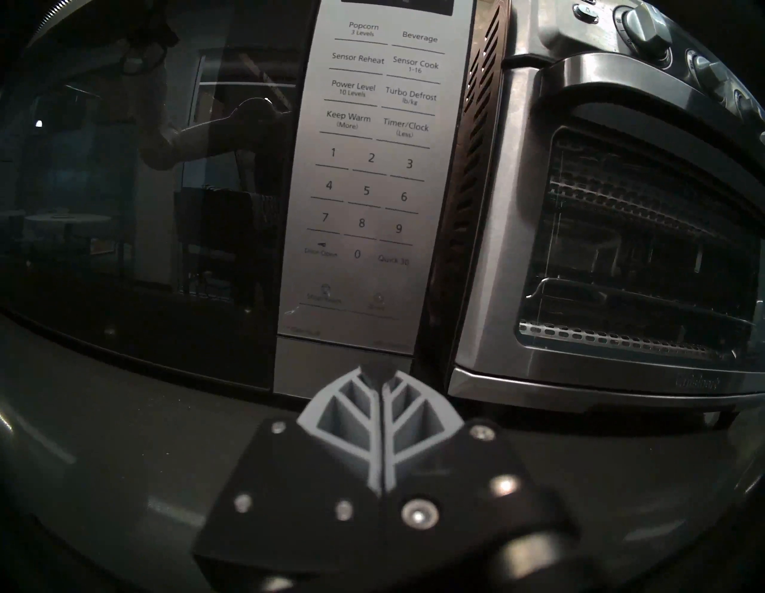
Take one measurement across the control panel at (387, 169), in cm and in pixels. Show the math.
Physical size ~ 8.3 cm
Opposite edges: (294, 155), (446, 179)
Size in the image = sqrt((446 - 294)**2 + (179 - 155)**2) = 154 px
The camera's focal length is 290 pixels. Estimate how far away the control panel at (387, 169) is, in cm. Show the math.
Distance from the camera = focal length * physical size / size in the image = 290 * 8.3 / 154 = 15.6 cm
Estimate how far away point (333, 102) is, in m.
0.15
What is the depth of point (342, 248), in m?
0.16
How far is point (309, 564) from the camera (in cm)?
3.9
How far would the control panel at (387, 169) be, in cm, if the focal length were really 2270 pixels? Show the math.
Distance from the camera = focal length * physical size / size in the image = 2270 * 8.3 / 154 = 122.3 cm
